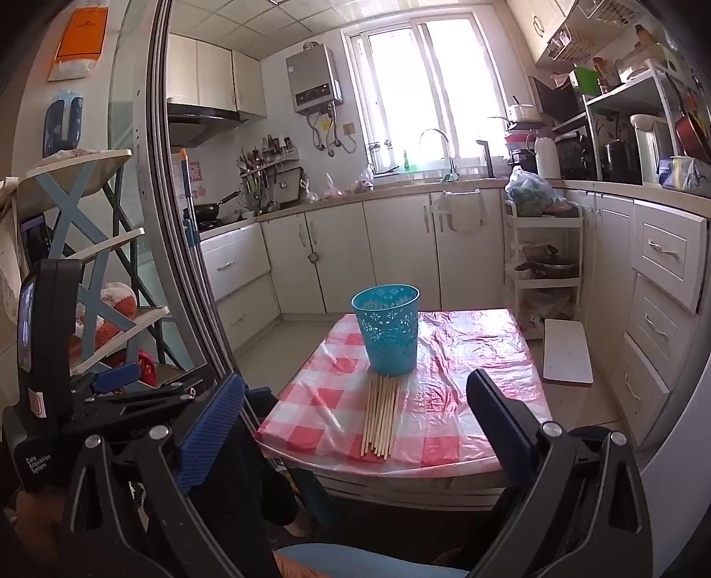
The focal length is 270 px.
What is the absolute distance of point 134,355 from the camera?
367 mm

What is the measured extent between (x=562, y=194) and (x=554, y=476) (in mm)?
1515

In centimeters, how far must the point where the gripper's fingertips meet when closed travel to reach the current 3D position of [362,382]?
43.5

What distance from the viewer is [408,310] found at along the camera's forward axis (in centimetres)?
49.1

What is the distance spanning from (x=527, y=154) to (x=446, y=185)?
62.7 centimetres

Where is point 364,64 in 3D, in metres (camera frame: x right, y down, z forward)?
(0.072, -1.812, 1.551)

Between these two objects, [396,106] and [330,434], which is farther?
[396,106]

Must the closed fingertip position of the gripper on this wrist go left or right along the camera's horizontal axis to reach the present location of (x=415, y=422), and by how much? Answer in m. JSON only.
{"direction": "right", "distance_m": 0.097}

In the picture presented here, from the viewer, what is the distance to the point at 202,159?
5.756 feet

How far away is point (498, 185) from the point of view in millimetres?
1151

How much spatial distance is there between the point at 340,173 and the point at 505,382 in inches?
73.81

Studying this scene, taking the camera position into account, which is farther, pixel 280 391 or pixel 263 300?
pixel 263 300

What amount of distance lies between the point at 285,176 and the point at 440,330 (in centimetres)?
182.5

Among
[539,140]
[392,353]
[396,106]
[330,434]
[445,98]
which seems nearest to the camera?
[330,434]

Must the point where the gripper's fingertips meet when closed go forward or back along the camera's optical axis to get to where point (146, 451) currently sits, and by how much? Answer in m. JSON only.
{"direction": "back", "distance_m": 0.075}

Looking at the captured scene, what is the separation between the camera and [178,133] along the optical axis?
1.279 meters

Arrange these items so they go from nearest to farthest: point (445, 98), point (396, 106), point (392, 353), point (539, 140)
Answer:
1. point (392, 353)
2. point (539, 140)
3. point (445, 98)
4. point (396, 106)

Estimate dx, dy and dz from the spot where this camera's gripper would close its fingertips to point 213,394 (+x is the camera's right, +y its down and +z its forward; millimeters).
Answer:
(-55, 0, -40)

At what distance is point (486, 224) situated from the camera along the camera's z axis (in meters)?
1.246

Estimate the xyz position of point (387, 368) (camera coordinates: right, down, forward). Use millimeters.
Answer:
(65, 143, 538)

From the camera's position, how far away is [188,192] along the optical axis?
654 millimetres

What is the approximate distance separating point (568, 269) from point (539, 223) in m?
0.257

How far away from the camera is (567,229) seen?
41.21 inches

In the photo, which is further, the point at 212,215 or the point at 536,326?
the point at 212,215

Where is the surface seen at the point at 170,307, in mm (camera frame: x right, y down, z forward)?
(-450, 22, 557)

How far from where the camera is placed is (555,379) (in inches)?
23.33

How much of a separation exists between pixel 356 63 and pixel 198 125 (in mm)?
1270
